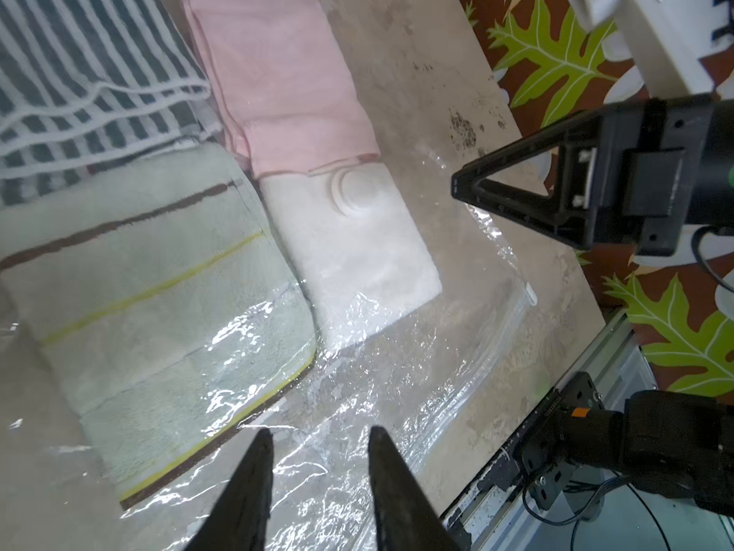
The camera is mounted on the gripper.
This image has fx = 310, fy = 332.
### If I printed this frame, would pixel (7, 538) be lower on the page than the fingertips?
yes

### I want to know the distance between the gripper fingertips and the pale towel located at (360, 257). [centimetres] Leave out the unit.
22.0

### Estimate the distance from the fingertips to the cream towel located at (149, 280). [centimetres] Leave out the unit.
17.8

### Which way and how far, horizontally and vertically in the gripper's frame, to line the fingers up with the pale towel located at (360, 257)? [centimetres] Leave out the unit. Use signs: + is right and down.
3.5, 3.8

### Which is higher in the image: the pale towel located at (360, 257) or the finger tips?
the pale towel located at (360, 257)

